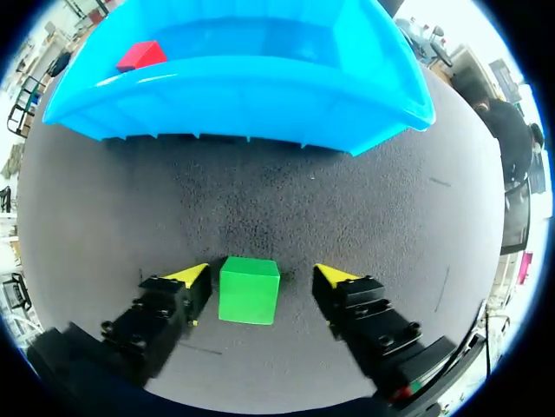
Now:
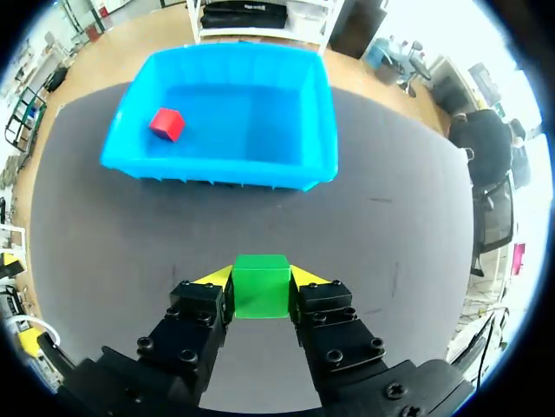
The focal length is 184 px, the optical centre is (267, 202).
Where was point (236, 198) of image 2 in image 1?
[236, 161]
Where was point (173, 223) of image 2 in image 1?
[136, 204]
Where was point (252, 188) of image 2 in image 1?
[266, 145]
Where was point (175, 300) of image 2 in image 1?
on the gripper
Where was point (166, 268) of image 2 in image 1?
[130, 271]
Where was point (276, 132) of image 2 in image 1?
hidden
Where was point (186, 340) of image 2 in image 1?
on the gripper
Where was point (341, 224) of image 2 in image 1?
[399, 213]
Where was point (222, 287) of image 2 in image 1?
on the gripper
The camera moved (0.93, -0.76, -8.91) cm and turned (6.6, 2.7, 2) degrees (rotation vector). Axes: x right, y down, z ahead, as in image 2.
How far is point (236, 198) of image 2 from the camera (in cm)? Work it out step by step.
In image 1: (236, 161)
Lens distortion: small
Corrected for the turn = (236, 161) rotated by (-6.6, -2.7, -2) degrees = (227, 184)
Parallax in y = 184 − 198 = -14 px
Pixels from centre = 184 − 202 = -18 px
Depth = (focal length × move down − pixels from centre × move ahead) / parallax = (184 × (-0.76) − (-18) × (-8.91)) / (-14) = (-139.84 − 160.38) / (-14) = -300.22 / (-14) = 21.4 cm
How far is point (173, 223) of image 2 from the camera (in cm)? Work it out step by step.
In image 1: (136, 204)
Lens distortion: too large to triangulate
Depth ≈ 19.3 cm
